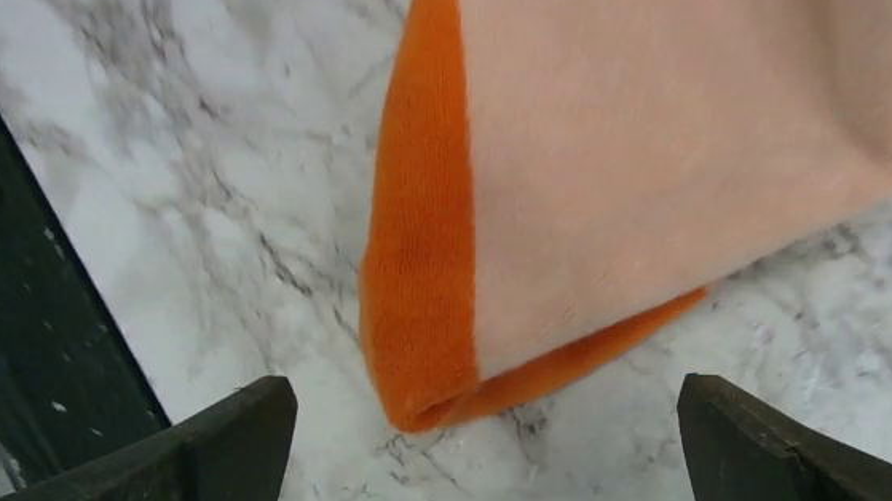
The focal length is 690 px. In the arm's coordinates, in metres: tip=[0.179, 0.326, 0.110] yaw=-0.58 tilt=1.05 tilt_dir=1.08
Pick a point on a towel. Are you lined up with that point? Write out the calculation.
Towel: pixel (670, 93)
Where the gripper would land if lowered straight down: (535, 400)
Gap right in the image ~ 0.047 m
Gap up in the image ~ 0.096 m
Image right, in the arm's axes = (cos(yaw), sin(yaw)) = (cos(-0.58), sin(-0.58)) = (0.836, -0.548)
Image up, in the arm's axes = (-sin(yaw), cos(yaw)) = (0.548, 0.836)
Move = gap right * image right + gap up * image up = 0.047 * (0.836, -0.548) + 0.096 * (0.548, 0.836) = (0.092, 0.054) m
Goal = tip + move = (0.179, 0.326) + (0.092, 0.054) = (0.271, 0.380) m
Length of the move = sqrt(0.092**2 + 0.054**2) = 0.107 m
Lined up (within 0.02 m)? 0.107 >= 0.02, so no
